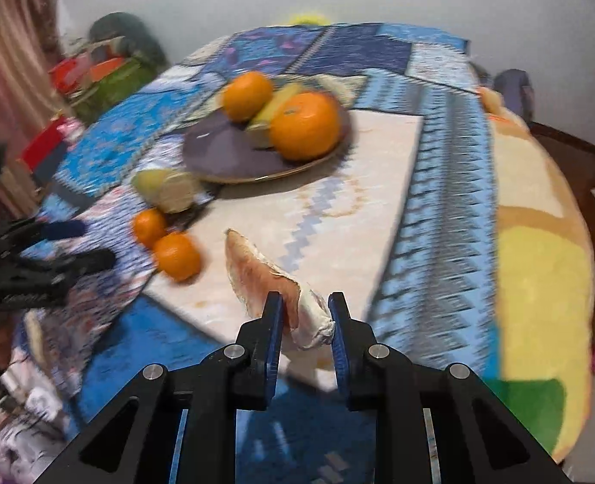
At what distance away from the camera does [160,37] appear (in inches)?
42.12

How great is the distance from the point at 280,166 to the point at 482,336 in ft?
0.708

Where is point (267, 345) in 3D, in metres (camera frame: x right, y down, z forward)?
(-0.010, 0.034, 0.083)

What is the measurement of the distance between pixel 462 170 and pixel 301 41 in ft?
1.513

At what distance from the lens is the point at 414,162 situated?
0.225m

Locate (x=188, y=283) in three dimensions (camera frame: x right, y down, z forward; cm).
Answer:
(-8.2, 3.1, 18.6)

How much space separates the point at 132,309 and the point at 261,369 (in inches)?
6.21

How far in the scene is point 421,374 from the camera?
66 mm

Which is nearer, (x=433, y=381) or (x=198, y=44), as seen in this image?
(x=433, y=381)

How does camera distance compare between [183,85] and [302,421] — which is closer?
[302,421]

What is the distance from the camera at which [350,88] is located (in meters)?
0.332

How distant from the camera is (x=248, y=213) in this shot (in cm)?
21.8

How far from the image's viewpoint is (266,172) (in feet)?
0.775

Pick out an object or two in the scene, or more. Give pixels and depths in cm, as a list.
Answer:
- pomelo wedge [263,279]: 12.9 cm

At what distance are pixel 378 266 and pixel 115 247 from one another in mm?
243

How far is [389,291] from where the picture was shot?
167 mm

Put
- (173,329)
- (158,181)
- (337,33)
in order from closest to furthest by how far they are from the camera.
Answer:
(173,329) < (158,181) < (337,33)

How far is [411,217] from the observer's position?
196 millimetres
